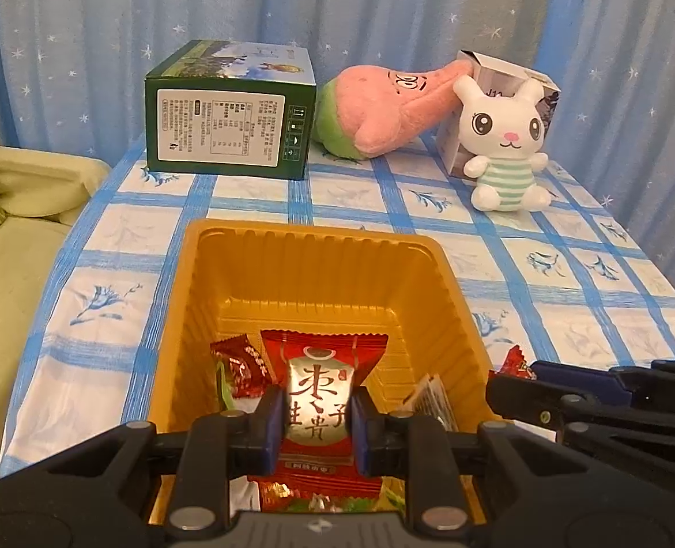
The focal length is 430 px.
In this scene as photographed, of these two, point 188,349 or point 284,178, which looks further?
point 284,178

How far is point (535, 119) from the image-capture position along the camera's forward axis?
1.674 ft

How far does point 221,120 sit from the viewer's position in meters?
0.477

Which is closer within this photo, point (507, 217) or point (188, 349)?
point (188, 349)

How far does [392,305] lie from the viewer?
1.286 feet

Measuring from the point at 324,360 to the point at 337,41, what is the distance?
0.769 metres

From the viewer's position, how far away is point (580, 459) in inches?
2.83

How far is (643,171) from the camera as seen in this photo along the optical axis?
2.527ft

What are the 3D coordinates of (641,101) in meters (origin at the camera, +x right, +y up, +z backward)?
(0.649, 0.370, -0.690)

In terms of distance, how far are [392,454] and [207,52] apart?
0.615 m

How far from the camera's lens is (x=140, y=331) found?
0.322 m

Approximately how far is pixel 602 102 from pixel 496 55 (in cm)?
27.5

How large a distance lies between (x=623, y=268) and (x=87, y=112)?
1214 millimetres

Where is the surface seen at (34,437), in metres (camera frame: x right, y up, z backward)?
(-0.209, -0.111, -0.227)

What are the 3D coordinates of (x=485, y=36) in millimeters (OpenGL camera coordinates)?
(268, 427, -656)

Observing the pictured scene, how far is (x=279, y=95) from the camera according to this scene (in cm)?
46.7

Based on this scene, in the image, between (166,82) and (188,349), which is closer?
(188,349)

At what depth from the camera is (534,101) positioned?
523 mm

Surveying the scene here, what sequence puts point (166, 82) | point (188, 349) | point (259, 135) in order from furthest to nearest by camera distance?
point (259, 135), point (166, 82), point (188, 349)

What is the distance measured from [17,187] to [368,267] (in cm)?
101.1

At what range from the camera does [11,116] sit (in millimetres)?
913

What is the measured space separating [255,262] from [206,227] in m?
0.051

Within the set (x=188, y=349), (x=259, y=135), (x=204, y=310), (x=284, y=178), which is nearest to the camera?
(x=188, y=349)
